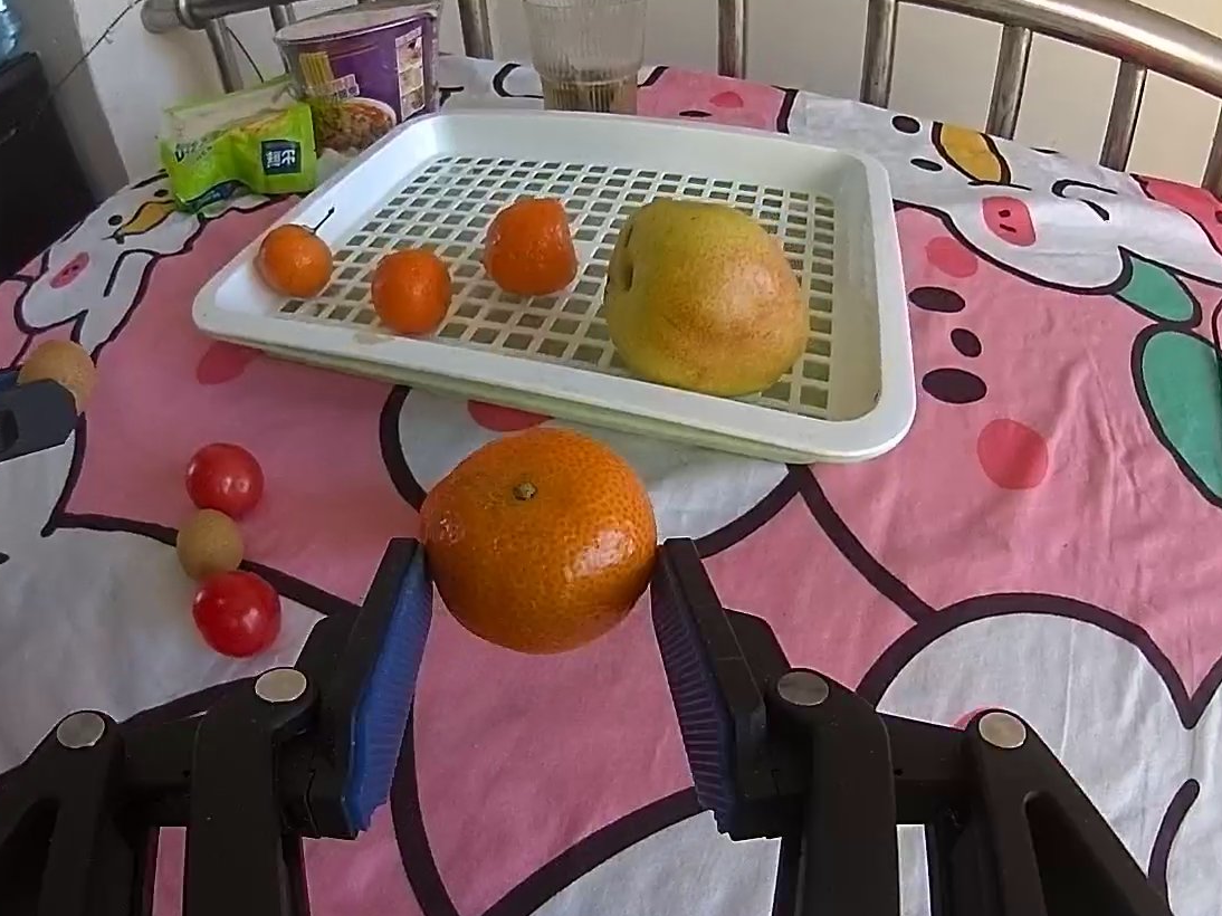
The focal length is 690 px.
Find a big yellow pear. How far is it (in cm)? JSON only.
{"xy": [703, 306], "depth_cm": 21.4}
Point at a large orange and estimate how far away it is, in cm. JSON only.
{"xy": [541, 528], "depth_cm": 10.7}
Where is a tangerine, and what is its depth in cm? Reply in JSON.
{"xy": [528, 256], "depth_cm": 29.7}
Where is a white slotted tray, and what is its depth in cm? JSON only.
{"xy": [441, 175], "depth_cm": 43.4}
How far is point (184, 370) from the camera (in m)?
0.32
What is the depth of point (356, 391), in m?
0.30
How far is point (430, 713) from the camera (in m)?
0.19
